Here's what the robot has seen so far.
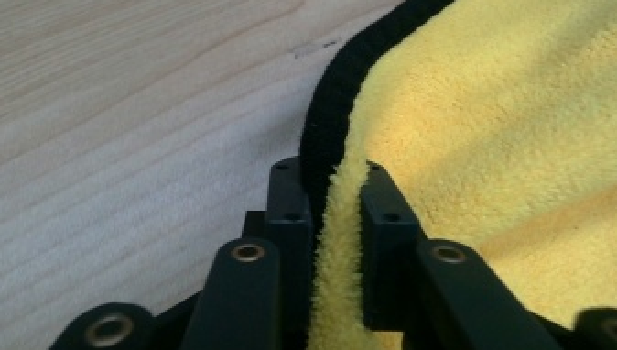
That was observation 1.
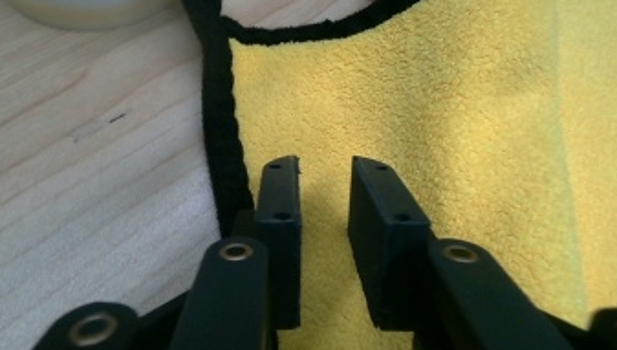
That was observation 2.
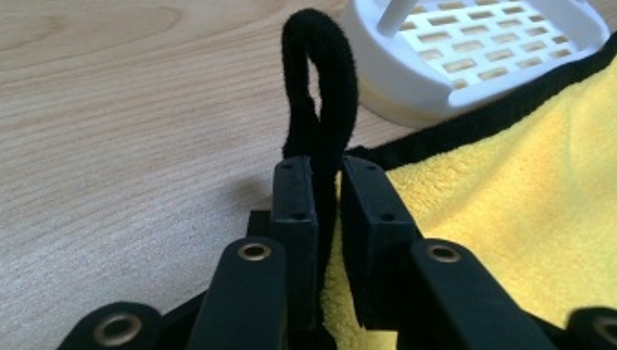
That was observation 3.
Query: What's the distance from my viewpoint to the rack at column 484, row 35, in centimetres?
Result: 20.0
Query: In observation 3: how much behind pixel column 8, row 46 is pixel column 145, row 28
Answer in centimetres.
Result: 2.4
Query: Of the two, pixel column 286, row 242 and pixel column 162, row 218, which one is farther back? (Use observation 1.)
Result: pixel column 162, row 218
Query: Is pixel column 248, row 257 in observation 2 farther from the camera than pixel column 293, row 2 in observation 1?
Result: No.
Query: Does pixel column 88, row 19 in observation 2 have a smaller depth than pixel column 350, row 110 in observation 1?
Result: No.
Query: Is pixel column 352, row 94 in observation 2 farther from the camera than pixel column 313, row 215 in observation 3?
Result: Yes.
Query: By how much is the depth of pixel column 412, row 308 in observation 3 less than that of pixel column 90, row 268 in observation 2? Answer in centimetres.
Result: 2.9
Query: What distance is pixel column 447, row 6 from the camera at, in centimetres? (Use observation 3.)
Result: 20.3
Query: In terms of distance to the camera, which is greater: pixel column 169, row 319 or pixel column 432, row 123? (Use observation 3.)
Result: pixel column 432, row 123
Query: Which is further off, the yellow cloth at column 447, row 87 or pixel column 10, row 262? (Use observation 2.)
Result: yellow cloth at column 447, row 87
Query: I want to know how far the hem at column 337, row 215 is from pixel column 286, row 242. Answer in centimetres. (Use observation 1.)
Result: 1.6
